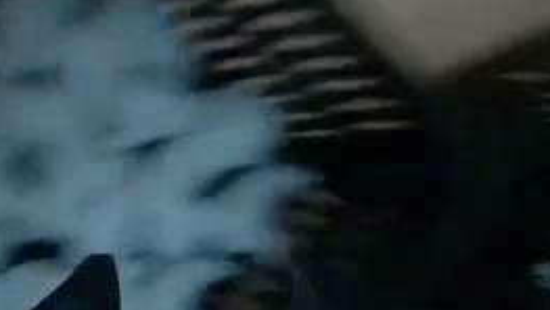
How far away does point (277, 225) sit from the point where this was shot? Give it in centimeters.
17.9 cm
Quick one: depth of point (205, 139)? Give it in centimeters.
16.7 cm
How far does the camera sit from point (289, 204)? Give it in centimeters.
18.0 cm
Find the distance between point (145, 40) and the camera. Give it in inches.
6.0 in
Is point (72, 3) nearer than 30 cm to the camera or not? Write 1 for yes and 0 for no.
1
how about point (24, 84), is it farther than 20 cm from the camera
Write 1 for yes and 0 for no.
0
